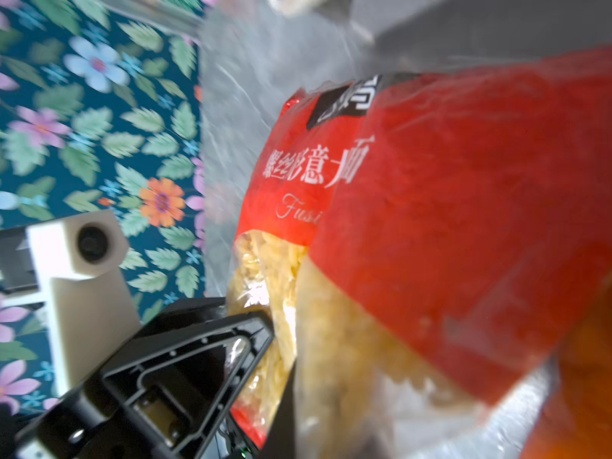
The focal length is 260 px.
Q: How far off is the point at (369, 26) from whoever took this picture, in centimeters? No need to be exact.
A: About 21 cm
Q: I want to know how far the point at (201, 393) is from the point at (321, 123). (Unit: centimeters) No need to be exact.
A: About 14 cm
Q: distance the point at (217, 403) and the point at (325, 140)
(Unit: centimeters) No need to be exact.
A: About 10 cm
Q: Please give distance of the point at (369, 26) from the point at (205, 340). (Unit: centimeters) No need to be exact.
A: About 25 cm
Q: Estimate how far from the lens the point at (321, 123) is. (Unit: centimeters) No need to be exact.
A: About 13 cm
